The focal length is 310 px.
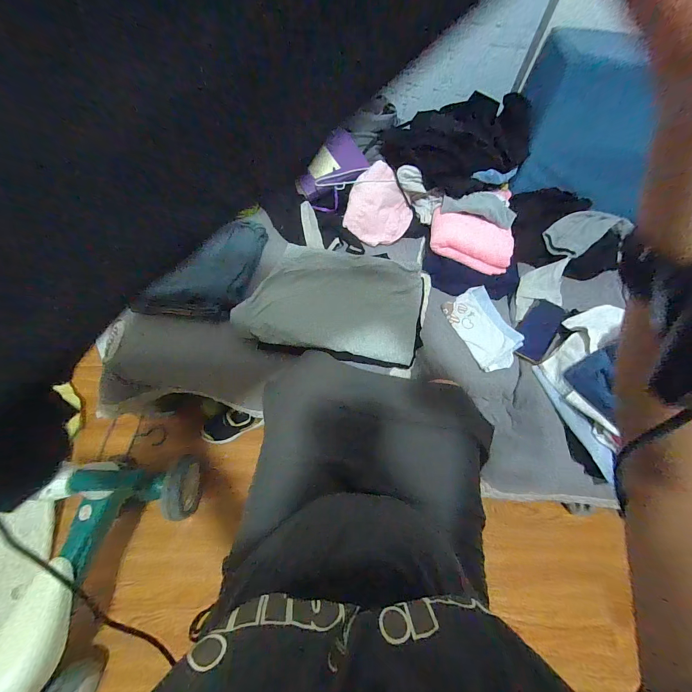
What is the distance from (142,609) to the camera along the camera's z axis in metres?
0.763

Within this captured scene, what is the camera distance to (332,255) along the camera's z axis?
67.3cm

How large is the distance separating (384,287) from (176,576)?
0.907 meters

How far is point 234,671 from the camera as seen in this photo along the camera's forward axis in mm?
189

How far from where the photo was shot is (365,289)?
65.9 centimetres

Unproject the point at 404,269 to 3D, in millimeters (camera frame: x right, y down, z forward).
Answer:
(126, -163, 668)

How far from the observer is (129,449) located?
914 millimetres

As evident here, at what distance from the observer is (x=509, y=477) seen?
665mm

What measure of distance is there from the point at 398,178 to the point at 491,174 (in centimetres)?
20.9

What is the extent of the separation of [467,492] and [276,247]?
25.61 inches

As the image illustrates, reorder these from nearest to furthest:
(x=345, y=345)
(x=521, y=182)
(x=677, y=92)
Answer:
1. (x=677, y=92)
2. (x=345, y=345)
3. (x=521, y=182)

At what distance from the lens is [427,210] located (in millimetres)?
763

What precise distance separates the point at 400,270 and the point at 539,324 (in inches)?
12.70

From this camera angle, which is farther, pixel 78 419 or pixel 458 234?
pixel 78 419

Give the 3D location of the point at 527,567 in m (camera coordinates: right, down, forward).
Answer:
(0.483, 0.591, 0.829)

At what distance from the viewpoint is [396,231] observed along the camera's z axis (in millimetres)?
758

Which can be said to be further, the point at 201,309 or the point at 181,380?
the point at 181,380

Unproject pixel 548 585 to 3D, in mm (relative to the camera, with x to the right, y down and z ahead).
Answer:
(514, 609, 789)

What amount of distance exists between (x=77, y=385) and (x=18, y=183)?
2.359 feet

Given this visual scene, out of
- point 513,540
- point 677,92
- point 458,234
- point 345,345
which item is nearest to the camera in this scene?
point 677,92

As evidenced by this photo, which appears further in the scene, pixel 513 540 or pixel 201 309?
pixel 513 540

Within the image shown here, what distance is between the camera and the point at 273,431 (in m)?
0.545

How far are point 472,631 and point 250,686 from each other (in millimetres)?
153
